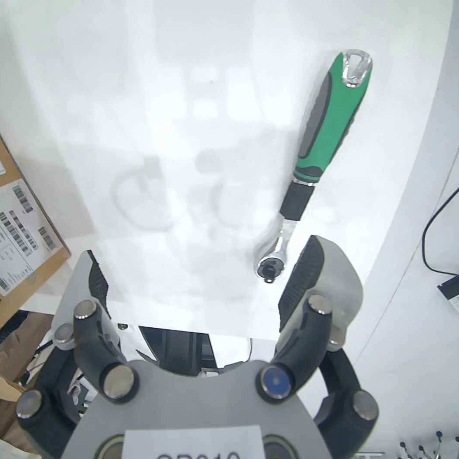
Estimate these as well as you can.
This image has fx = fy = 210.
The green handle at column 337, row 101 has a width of 28 millimetres.
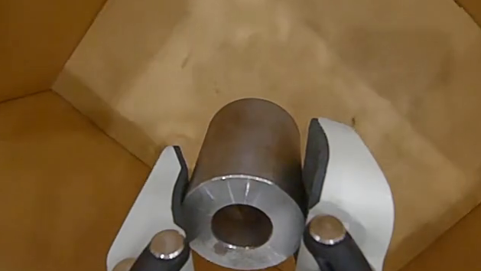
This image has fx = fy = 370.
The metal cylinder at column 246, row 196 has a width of 33 millimetres.
